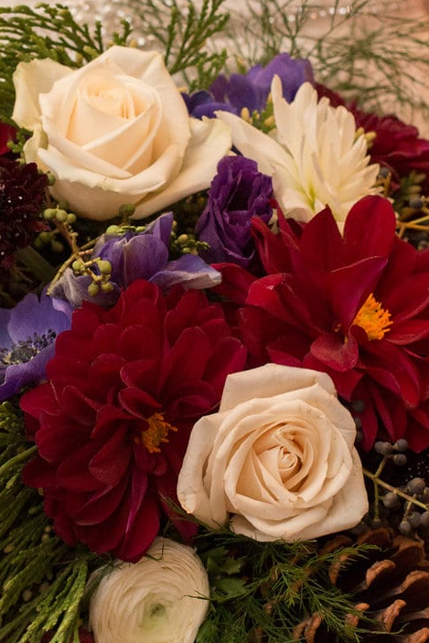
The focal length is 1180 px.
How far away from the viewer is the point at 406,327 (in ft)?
1.95

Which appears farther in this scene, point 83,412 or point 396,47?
point 396,47

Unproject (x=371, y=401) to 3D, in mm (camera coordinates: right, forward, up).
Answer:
(77, 598, -39)

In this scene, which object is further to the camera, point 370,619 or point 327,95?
point 327,95

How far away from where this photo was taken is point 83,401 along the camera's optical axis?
0.55 metres

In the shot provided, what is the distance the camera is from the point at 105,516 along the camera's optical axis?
57 cm

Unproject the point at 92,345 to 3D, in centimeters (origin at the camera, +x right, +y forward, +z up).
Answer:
(-6, 56, -1)

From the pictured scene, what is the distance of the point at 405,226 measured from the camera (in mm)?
661

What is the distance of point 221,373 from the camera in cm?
58

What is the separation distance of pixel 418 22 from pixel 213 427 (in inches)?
21.0

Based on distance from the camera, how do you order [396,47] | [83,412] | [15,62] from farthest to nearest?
[396,47] → [15,62] → [83,412]

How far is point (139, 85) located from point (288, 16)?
45 cm

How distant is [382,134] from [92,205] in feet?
0.69

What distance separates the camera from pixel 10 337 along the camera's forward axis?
605 millimetres

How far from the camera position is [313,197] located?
644mm

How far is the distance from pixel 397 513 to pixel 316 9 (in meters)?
0.45

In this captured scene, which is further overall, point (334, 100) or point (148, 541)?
point (334, 100)

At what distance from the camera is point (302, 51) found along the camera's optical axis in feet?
2.90

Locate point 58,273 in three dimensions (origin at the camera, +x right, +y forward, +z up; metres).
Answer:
(-0.08, 0.61, 0.03)

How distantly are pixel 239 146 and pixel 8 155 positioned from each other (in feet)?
0.42

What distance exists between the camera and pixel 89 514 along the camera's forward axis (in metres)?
0.57

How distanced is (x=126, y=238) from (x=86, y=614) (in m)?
0.19

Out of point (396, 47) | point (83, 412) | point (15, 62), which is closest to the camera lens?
point (83, 412)
